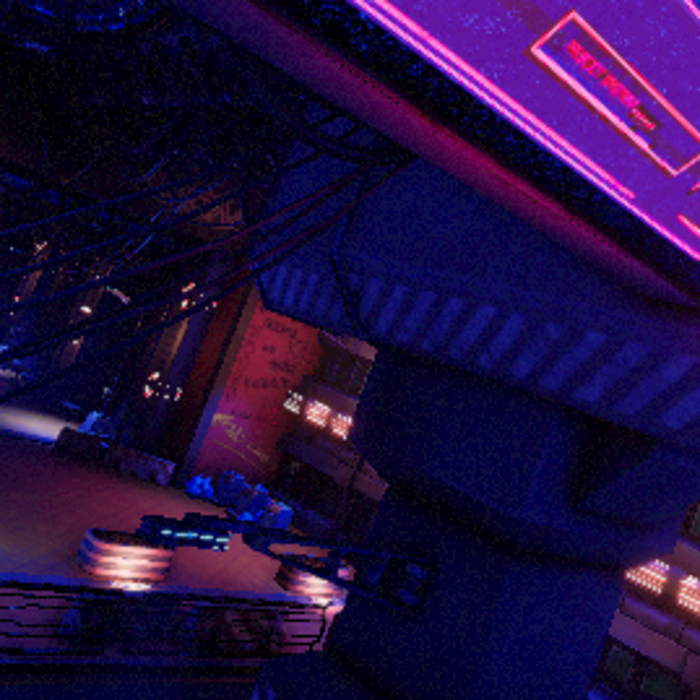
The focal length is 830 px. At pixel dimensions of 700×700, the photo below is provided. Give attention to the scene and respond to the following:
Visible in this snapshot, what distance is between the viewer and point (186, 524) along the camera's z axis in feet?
23.0

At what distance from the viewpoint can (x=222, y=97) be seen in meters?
18.7

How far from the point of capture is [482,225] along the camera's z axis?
7.70 metres

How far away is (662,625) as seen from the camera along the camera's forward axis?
21.7 m

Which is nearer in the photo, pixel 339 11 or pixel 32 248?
pixel 339 11

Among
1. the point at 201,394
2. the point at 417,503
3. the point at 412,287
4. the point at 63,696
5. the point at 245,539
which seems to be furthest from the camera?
the point at 201,394

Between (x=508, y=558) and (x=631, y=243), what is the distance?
4.04 meters

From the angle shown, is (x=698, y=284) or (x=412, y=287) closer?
(x=698, y=284)

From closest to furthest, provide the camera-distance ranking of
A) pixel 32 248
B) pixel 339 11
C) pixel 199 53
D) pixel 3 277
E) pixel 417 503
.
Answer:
pixel 339 11 → pixel 3 277 → pixel 417 503 → pixel 199 53 → pixel 32 248

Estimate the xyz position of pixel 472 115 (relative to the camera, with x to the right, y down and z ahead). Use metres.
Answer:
(0.61, -1.16, 3.98)

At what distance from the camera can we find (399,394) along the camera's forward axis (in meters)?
9.24

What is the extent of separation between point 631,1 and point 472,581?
615 cm

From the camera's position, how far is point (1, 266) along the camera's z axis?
5629 centimetres

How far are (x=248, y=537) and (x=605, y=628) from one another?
14.5 ft

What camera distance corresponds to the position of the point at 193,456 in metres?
33.3

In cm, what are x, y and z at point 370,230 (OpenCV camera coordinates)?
(27, -132, 895)

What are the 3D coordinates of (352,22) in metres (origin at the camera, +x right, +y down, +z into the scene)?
(0.02, -1.39, 3.44)

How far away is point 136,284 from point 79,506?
52.5 feet

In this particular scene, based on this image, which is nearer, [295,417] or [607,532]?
[607,532]

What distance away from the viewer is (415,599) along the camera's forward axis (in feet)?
28.4

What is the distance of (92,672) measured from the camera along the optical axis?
17038 mm

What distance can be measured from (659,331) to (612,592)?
170 inches

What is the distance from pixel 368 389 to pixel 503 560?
2.55 metres
